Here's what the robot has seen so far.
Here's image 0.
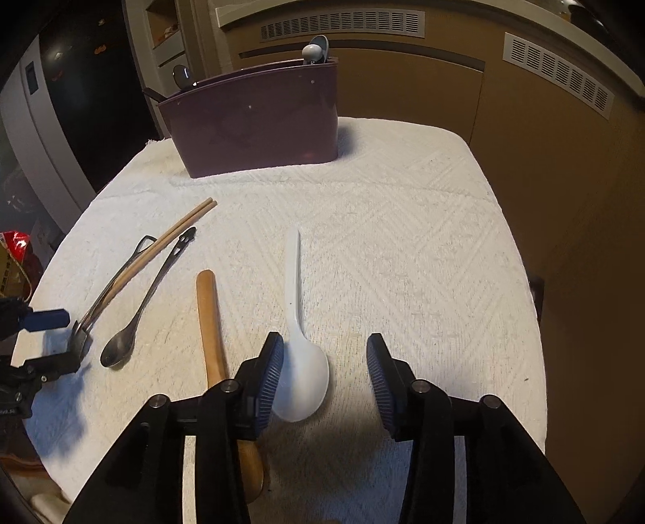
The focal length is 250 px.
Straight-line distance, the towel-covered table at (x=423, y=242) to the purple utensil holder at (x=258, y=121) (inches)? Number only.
7

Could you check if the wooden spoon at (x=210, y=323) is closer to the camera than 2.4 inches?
no

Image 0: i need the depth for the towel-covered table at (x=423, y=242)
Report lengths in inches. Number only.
7

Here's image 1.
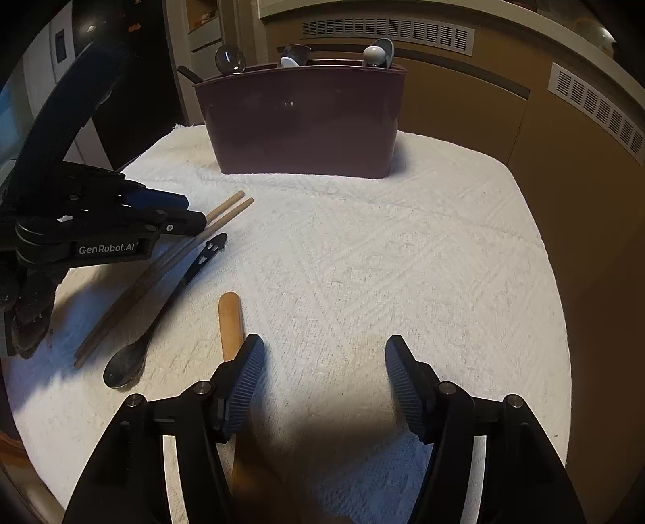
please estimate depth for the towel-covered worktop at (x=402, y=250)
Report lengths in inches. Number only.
6

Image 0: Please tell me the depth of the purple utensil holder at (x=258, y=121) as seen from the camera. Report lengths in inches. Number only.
8

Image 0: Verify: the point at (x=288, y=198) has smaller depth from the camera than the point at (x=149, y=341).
no

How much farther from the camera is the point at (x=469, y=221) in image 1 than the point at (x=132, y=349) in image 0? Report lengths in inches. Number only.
2

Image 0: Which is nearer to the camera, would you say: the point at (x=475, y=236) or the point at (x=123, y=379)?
point at (x=123, y=379)

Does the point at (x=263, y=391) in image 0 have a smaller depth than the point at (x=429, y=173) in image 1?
yes

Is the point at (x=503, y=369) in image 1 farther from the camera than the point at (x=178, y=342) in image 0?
no

